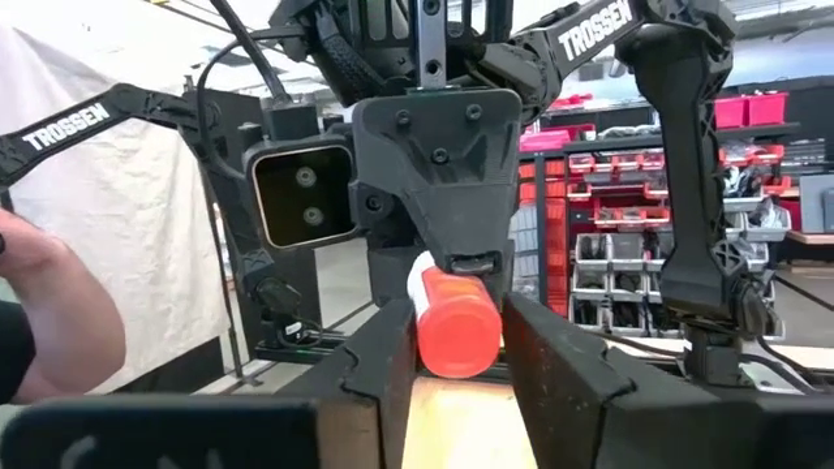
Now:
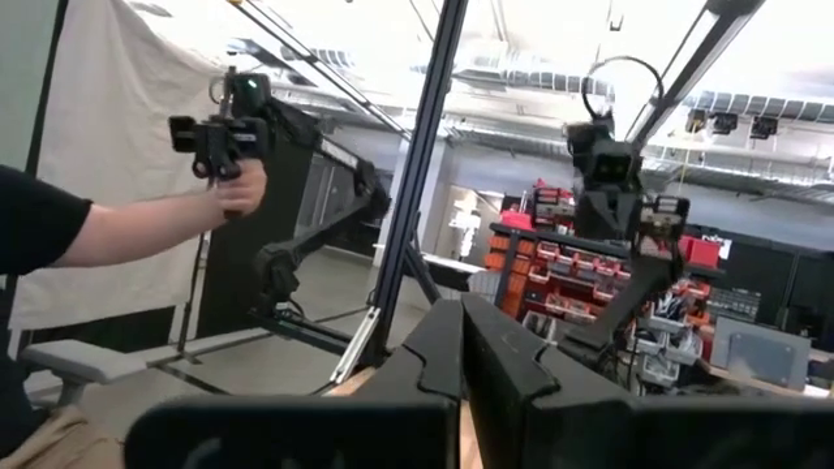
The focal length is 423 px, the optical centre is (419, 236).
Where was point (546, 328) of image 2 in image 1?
[603, 248]
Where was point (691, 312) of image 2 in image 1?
[766, 181]
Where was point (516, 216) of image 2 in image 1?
[535, 138]
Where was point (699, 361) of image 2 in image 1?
[789, 234]
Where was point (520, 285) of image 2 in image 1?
[560, 210]
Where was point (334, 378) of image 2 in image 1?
hidden
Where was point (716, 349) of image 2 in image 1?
[806, 214]
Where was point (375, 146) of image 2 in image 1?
hidden
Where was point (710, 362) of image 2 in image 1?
[803, 231]
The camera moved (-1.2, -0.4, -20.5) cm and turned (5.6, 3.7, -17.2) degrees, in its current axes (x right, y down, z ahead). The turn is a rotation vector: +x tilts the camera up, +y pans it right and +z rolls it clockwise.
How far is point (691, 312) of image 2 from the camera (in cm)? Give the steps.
In image 1: (766, 181)
Lens distortion: small
Corrected for the turn = (766, 181) rotated by (-5.6, -3.7, 17.2) degrees = (719, 320)
Shift in x = 719 - 691 = 28 px
Pixels from centre = 719 - 419 = 300 px
Depth = (focal length × move right - pixels from centre × move ahead) / shift = (423 × (-1.2) - 300 × (-20.5)) / 28 = (-507.6 - (-6150)) / 28 = 5642.4 / 28 = 201.5 cm
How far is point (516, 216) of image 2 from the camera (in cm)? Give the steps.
In image 1: (535, 138)
Lens distortion: small
Corrected for the turn = (535, 138) rotated by (-5.6, -3.7, 17.2) degrees = (522, 215)
Shift in x = 522 - 516 = 6 px, too small to triangulate
Depth ≈ 274.8 cm
